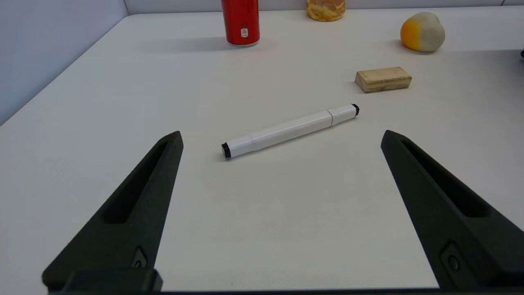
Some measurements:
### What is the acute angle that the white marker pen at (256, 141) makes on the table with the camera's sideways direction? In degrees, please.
About 23°.

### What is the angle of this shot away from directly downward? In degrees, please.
About 47°.

